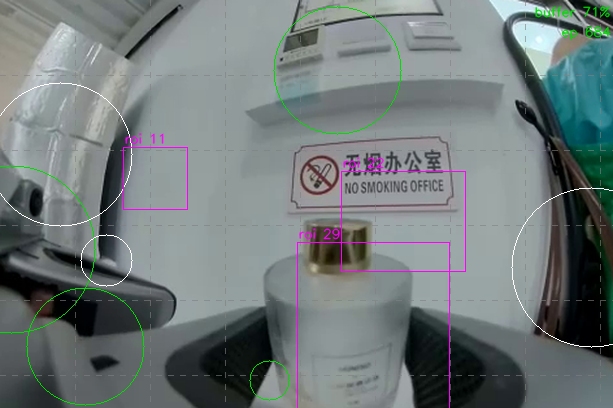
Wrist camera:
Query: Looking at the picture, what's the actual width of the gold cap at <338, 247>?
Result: ~0.026 m
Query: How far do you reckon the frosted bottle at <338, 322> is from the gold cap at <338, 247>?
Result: ~0.026 m
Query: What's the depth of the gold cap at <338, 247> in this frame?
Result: ~0.070 m
